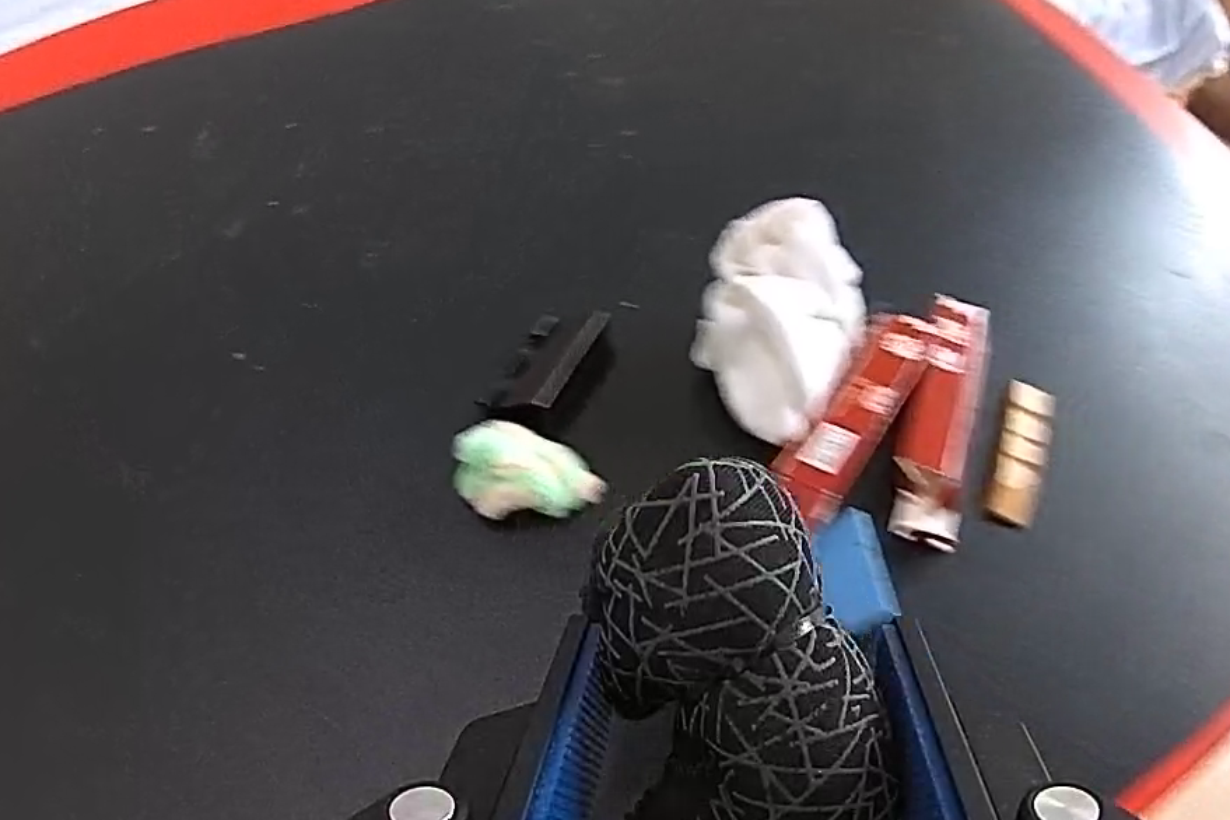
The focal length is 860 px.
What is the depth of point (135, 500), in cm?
20.2
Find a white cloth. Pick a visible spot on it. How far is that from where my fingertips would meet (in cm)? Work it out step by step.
Where the fingertips would meet: pixel (742, 659), depth ≈ 13.1 cm
White cloth: pixel (784, 305), depth ≈ 23.9 cm
Ahead = object depth - fingertip depth = 23.9 - 13.1 = 10.8 cm
Right of the fingertips ≈ 1.2 cm
Down from the fingertips ≈ -7.1 cm
Total distance = √(ahead² + right² + down²) = √(10.8² + 1.2² + (-7.1)²) = 13.0 cm
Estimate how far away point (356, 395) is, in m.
0.238
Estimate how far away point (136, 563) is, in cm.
19.2
